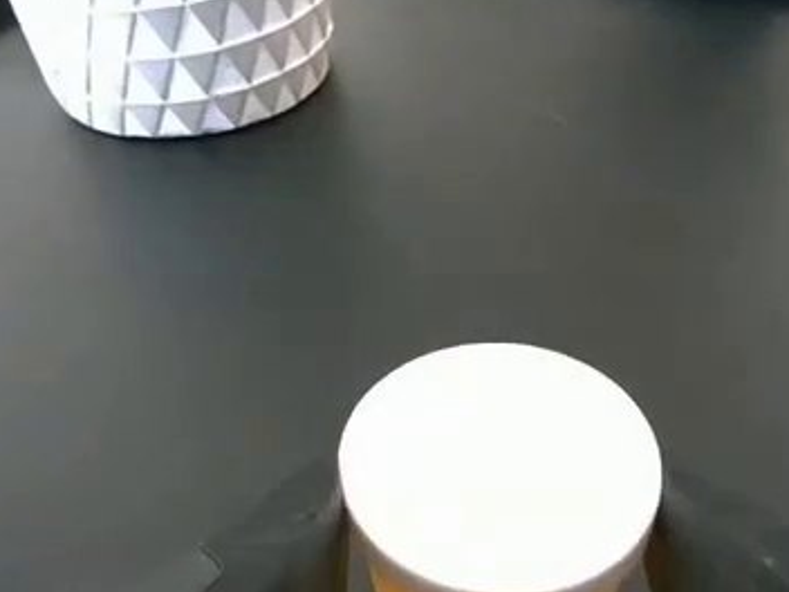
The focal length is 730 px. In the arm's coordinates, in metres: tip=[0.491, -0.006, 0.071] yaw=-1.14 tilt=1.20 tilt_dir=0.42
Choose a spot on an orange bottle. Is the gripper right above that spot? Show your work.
Orange bottle: at (496, 539)
Where the gripper would land: (497, 488)
Error right in the picture ≈ -0.003 m
Error up in the picture ≈ -0.018 m
Picture right, in the arm's axes = (cos(yaw), sin(yaw)) = (cos(-1.14), sin(-1.14)) = (0.418, -0.909)
Picture up, in the arm's axes = (-sin(yaw), cos(yaw)) = (0.909, 0.418)
Move = error right × picture right + error up × picture up = -0.003 × (0.418, -0.909) + (-0.018) × (0.909, 0.418) = (-0.018, -0.005) m
Target = tip + move = (0.491, -0.006) + (-0.018, -0.005) = (0.473, -0.011) m
Length of the move = √((-0.018)² + (-0.005)²) = 0.019 m
Lined up (within 0.02 m)? 0.019 < 0.02, so yes
